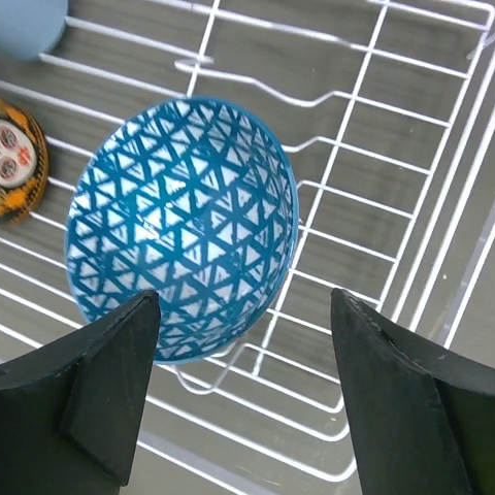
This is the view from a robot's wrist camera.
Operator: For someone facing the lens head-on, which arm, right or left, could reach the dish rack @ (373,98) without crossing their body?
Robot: Left.
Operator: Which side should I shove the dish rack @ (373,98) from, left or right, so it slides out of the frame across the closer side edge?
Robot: Left.
